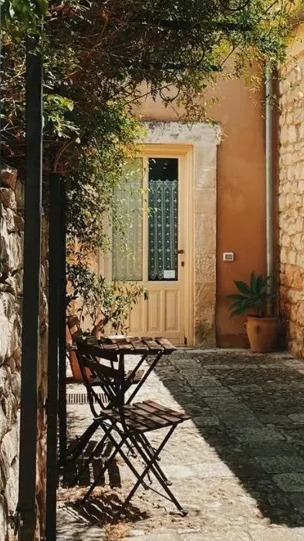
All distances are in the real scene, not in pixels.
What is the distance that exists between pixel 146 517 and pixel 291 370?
409 cm

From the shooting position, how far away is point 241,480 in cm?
408

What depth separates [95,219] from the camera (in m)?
4.94

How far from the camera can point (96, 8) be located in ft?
8.04

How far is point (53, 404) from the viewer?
10.6 ft

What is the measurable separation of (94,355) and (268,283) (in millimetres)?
5051

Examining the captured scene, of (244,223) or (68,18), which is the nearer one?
(68,18)

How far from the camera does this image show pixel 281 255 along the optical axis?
8.84 meters

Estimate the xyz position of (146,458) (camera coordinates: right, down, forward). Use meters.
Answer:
(-0.03, 0.94, 3.74)

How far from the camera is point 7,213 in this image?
7.16 ft

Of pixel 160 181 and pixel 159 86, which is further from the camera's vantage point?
pixel 160 181

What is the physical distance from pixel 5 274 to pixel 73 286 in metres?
2.87

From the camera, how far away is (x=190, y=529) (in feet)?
11.2

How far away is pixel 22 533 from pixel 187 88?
269 centimetres

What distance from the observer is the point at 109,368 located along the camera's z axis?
12.9ft

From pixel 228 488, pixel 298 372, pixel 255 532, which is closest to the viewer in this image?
pixel 255 532

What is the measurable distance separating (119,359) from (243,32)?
192 centimetres

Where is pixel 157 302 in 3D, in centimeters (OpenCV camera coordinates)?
(7, 38, 905)

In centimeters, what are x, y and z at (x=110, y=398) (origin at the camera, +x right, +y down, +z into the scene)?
(-23, 72, 421)

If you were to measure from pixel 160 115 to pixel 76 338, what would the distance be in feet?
14.8

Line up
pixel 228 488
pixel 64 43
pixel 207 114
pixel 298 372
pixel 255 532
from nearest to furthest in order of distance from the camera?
pixel 64 43
pixel 255 532
pixel 228 488
pixel 298 372
pixel 207 114

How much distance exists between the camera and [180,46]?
3197 mm

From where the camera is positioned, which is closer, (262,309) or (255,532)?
(255,532)
